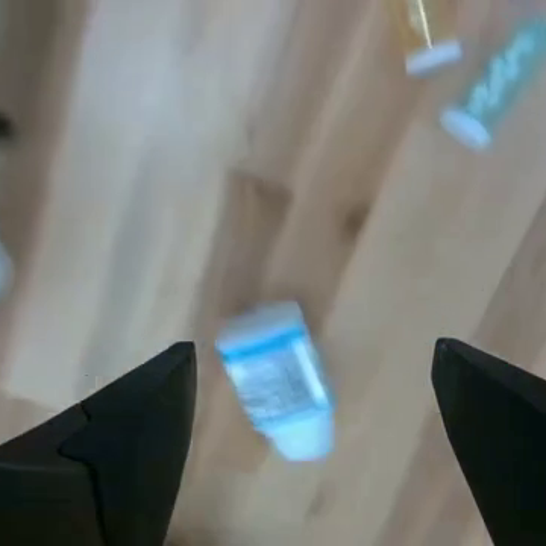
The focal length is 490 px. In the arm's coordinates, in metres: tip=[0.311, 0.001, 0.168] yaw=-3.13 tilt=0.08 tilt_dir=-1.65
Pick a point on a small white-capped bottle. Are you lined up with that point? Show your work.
Small white-capped bottle: at (270, 358)
Spot straight below the gripper: (287, 228)
Error right in the picture ≈ -0.010 m
Error up in the picture ≈ -0.064 m
Picture right, in the arm's axes = (cos(yaw), sin(yaw)) = (cos(-3.13), sin(-3.13)) = (-1.000, -0.012)
Picture up, in the arm's axes = (-sin(yaw), cos(yaw)) = (0.012, -1.000)
Move = error right * picture right + error up * picture up = -0.010 * (-1.000, -0.012) + (-0.064) * (0.012, -1.000) = (0.009, 0.064) m
Goal = tip + move = (0.311, 0.001) + (0.009, 0.064) = (0.320, 0.065) m
Length of the move = sqrt(0.009^2 + 0.064^2) = 0.065 m
Lined up (within 0.02 m)? 0.065 >= 0.02, so no
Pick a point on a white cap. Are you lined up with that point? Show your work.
White cap: at (301, 439)
Spot straight below the gripper: (287, 228)
Error right in the picture ≈ 0.008 m
Error up in the picture ≈ -0.115 m
Picture right, in the arm's axes = (cos(yaw), sin(yaw)) = (cos(-3.13), sin(-3.13)) = (-1.000, -0.012)
Picture up, in the arm's axes = (-sin(yaw), cos(yaw)) = (0.012, -1.000)
Move = error right * picture right + error up * picture up = 0.008 * (-1.000, -0.012) + (-0.115) * (0.012, -1.000) = (-0.009, 0.115) m
Goal = tip + move = (0.311, 0.001) + (-0.009, 0.115) = (0.302, 0.116) m
Length of the move = sqrt((-0.009)^2 + 0.115^2) = 0.115 m
Lined up (within 0.02 m)? 0.115 >= 0.02, so no
